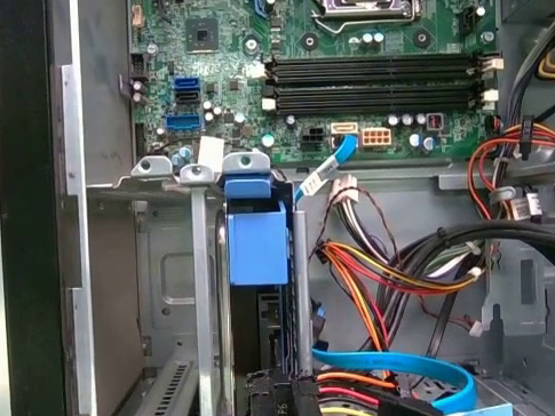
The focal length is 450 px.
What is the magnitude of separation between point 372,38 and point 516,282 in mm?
181

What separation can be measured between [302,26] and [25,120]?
0.214m

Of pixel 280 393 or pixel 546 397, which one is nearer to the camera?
pixel 280 393

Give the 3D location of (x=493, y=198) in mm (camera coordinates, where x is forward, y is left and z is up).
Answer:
(293, -137, 6)

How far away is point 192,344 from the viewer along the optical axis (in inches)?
12.56

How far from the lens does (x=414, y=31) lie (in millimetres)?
315

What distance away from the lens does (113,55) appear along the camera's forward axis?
0.274m

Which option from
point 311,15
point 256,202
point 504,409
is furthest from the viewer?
point 311,15

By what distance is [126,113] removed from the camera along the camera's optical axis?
0.972 feet

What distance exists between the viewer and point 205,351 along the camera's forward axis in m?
0.168

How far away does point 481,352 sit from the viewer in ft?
1.079

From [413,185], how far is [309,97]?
96 millimetres

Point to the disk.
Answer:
(259,322)

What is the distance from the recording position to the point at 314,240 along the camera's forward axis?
31.9 cm

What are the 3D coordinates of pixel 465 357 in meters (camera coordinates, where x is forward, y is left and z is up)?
(0.329, -0.135, -0.108)

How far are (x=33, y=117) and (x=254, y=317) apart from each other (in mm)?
105

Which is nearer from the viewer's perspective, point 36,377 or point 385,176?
point 36,377

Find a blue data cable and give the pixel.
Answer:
(390, 361)

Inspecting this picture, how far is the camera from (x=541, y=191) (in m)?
0.274
